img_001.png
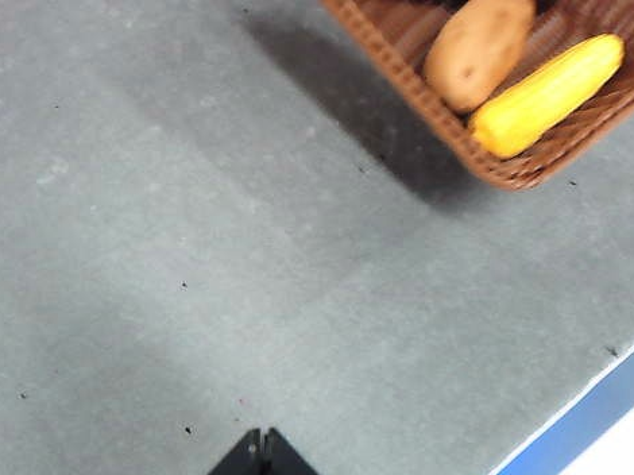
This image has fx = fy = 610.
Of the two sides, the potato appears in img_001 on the right.
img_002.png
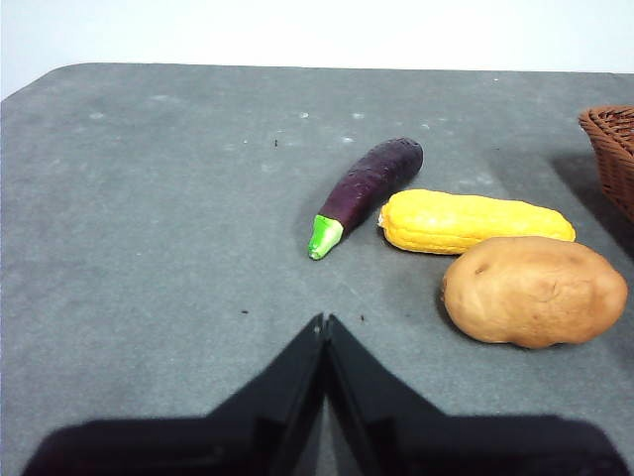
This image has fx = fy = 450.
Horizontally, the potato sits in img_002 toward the right.
